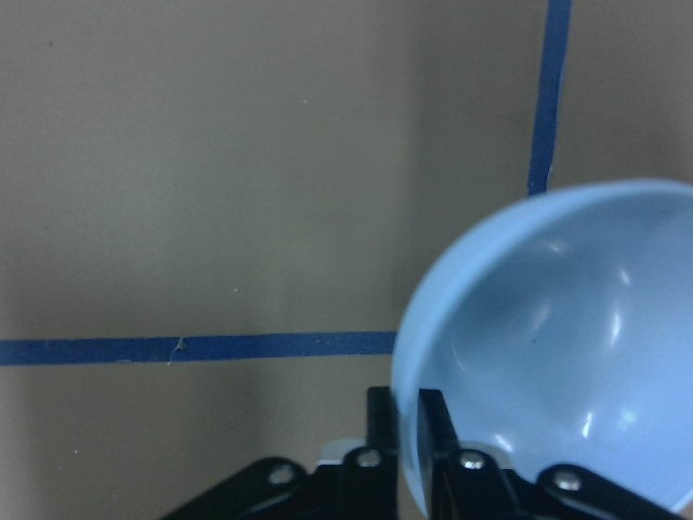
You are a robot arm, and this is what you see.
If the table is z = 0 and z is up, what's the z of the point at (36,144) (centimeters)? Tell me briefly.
Its height is 0.0 cm.
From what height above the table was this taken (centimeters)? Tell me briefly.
It's 19.8 cm up.
